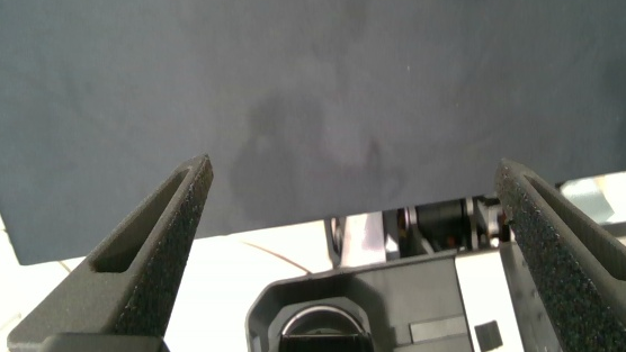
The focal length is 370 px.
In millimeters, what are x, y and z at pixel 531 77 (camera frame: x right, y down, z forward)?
(193, -87, 316)

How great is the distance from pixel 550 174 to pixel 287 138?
0.247m

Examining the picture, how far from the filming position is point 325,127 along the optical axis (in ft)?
1.032

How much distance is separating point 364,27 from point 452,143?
0.127 meters

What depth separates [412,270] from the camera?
0.389 meters

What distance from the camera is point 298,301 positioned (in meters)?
0.377

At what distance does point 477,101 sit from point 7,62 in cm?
38.4

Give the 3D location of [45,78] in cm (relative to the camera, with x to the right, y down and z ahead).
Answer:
(-21.1, -7.7, 29.2)

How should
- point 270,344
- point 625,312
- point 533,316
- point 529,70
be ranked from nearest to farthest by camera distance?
point 625,312
point 529,70
point 270,344
point 533,316

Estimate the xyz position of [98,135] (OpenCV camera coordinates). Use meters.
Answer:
(-0.176, -0.033, 0.304)

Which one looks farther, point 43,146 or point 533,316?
point 533,316

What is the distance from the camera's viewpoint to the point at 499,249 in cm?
39.3

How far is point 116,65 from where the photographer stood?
293 mm

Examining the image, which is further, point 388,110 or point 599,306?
point 388,110

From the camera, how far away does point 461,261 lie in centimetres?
38.7

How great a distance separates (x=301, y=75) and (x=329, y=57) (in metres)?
0.028

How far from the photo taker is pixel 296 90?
12.06 inches

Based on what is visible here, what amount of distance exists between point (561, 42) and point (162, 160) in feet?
1.176

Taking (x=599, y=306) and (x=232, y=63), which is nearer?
(x=599, y=306)

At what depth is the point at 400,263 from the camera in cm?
39.3

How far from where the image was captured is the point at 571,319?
0.083 metres

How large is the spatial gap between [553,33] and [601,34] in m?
0.045

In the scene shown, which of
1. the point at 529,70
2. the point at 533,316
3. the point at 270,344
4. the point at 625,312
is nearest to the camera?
the point at 625,312
